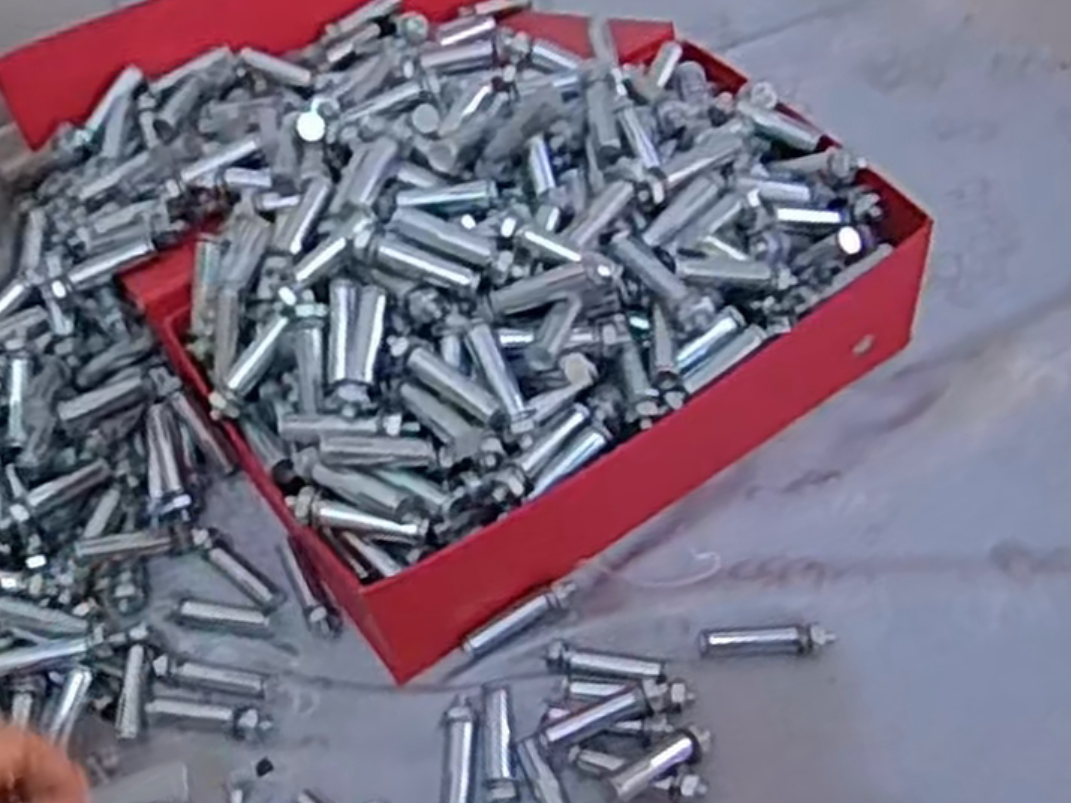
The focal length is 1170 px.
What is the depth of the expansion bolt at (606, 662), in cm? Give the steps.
Edges: (545, 655), (666, 676)
Actual size: about 5.1 cm
Apparent size = sqrt((666 - 545)^2 + (676 - 655)^2) = 123 px
Depth = focal length * actual size / apparent size = 1170 * 5.1 / 123 = 48.5 cm
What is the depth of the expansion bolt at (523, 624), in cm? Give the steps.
Edges: (463, 654), (575, 586)
Actual size: about 5.6 cm
Apparent size = sqrt((575 - 463)^2 + (654 - 586)^2) = 131 px
Depth = focal length * actual size / apparent size = 1170 * 5.6 / 131 = 50.0 cm
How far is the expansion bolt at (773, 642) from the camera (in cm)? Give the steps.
Edges: (697, 641), (833, 640)
Actual size: about 5.7 cm
Apparent size = sqrt((833 - 697)^2 + (641 - 640)^2) = 136 px
Depth = focal length * actual size / apparent size = 1170 * 5.7 / 136 = 49.0 cm
